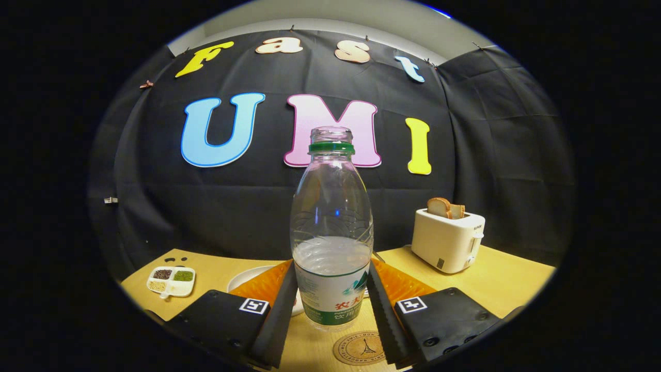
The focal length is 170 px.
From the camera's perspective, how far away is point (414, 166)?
64.7cm

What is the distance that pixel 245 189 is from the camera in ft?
1.470

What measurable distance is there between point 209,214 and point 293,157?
339 mm

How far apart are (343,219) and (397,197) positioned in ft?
1.841

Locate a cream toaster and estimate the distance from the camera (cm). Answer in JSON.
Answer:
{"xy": [446, 240], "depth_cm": 32.6}

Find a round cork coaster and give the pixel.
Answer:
(359, 346)

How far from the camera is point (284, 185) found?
18.98 inches

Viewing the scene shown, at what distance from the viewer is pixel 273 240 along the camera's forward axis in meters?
0.483

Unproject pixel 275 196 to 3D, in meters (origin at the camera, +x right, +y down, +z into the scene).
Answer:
(-0.175, 0.013, 0.476)

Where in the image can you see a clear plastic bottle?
(331, 228)

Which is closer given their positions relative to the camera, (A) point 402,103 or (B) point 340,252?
(B) point 340,252

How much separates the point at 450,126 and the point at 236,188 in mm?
1124

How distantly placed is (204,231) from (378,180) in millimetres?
632

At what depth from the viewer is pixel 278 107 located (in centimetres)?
46.5

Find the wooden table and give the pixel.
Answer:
[496,282]

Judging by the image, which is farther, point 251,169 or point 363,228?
point 251,169

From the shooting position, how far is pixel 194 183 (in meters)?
0.396

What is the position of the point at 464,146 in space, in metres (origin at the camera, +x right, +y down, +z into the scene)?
(0.763, -0.309, 0.748)

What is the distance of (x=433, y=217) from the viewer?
0.382m

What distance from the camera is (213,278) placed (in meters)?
0.291

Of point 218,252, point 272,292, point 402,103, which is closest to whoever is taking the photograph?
point 272,292
